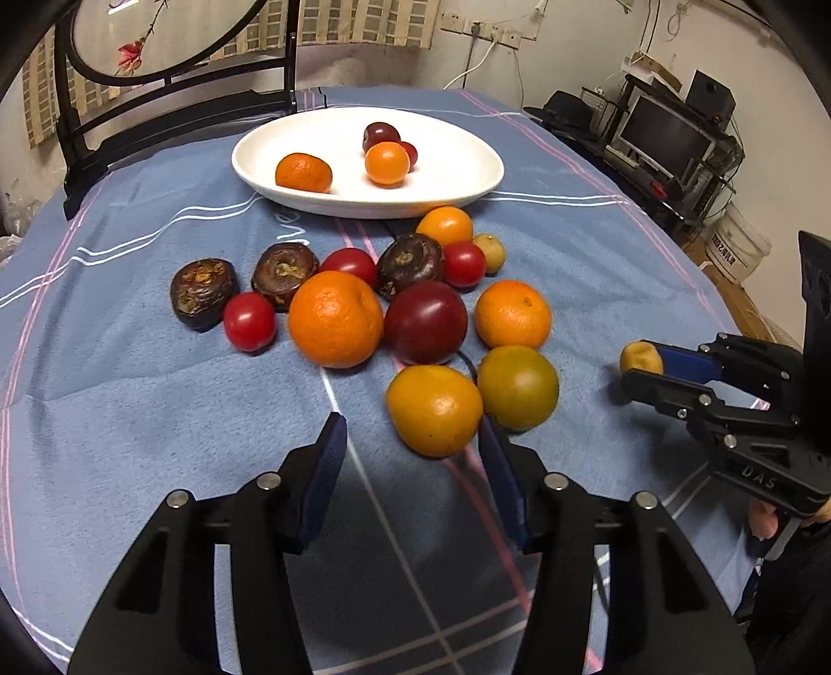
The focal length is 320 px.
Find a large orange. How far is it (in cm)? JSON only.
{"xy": [336, 317], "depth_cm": 13.0}
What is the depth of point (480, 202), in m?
0.270
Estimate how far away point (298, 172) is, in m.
0.192
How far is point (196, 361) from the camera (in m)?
0.144
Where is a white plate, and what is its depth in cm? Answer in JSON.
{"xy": [457, 167], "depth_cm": 29.6}
